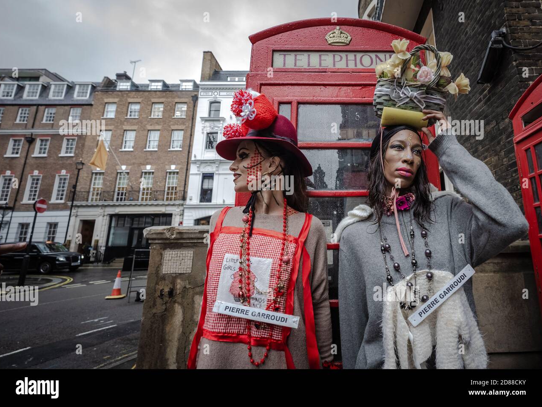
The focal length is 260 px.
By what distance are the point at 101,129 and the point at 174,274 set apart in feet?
85.4

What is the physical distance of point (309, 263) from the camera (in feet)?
5.29

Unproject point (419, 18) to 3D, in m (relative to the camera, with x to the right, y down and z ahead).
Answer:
(3.62, -4.49, 6.36)

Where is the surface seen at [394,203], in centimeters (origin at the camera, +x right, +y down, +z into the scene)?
(75, 0, 158)

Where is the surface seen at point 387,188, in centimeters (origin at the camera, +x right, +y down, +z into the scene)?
(74, -9, 166)

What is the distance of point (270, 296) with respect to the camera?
1518 millimetres

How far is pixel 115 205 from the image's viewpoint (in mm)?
21258

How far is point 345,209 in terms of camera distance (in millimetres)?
2182

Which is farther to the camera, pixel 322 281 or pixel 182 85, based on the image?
pixel 182 85

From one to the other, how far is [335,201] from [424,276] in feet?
3.09

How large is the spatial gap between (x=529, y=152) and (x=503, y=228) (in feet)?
6.07

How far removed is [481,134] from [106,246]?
23.8 m

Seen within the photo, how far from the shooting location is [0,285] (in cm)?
1032

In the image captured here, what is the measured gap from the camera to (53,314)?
647 cm

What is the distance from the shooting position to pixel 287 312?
1.49 meters

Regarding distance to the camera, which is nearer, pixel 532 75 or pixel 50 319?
pixel 532 75

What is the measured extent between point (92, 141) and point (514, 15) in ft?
90.1

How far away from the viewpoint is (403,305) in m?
1.38

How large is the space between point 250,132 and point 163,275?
4.80 feet

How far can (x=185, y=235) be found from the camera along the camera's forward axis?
2357 millimetres

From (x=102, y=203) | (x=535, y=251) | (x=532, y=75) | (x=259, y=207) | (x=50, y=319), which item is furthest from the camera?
(x=102, y=203)

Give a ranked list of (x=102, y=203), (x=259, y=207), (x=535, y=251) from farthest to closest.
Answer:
(x=102, y=203)
(x=535, y=251)
(x=259, y=207)

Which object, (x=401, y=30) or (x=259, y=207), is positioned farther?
(x=401, y=30)
